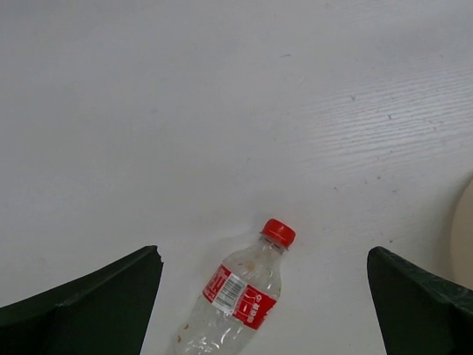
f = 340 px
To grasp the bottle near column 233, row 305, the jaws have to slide left.
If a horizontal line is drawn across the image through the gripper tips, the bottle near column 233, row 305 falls below it.
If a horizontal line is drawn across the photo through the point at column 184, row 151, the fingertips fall below it.
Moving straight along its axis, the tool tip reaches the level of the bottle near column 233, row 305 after 41mm.
